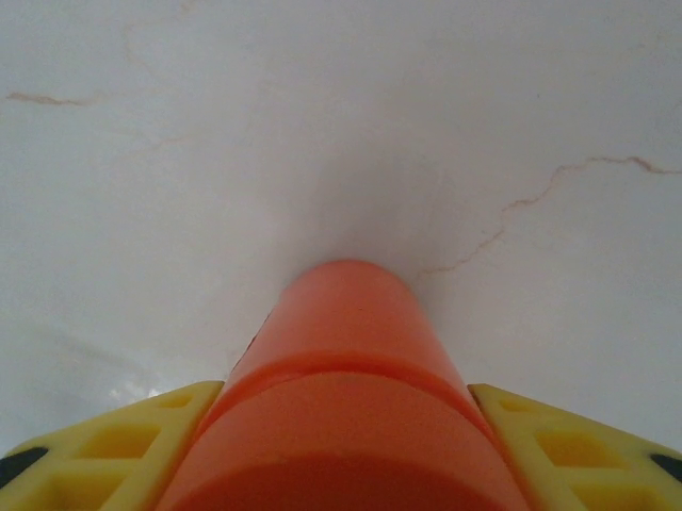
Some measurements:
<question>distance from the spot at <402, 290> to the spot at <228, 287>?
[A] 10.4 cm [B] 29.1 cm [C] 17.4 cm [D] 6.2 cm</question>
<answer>[D]</answer>
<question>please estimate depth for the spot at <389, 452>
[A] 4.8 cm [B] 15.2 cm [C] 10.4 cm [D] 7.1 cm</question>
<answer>[A]</answer>
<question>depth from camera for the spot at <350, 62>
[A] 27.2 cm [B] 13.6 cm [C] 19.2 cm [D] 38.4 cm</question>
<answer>[B]</answer>
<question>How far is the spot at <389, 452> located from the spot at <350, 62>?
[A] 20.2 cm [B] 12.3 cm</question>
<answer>[B]</answer>
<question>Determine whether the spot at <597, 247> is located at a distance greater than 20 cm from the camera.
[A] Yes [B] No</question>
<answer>[B]</answer>
